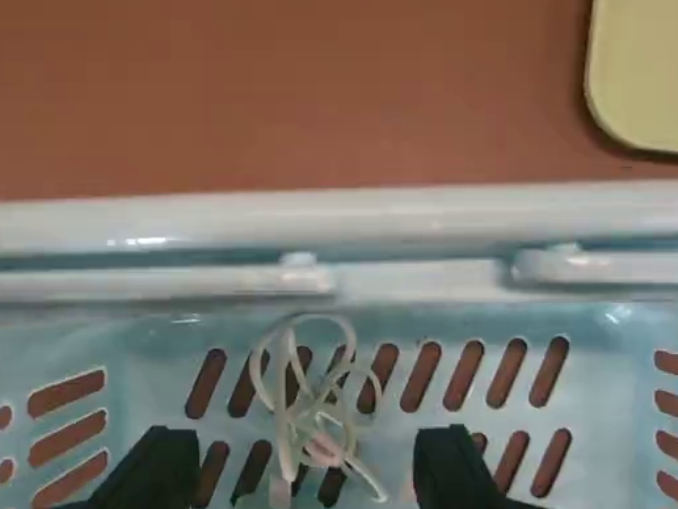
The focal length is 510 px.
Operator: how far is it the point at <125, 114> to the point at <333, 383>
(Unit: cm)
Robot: 17
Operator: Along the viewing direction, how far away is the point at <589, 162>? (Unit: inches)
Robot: 10
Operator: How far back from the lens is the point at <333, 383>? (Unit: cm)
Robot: 25
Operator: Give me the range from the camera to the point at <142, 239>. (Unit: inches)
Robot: 3
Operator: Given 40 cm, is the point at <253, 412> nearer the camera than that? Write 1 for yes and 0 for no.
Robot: 1
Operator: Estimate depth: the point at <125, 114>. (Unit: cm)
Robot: 26
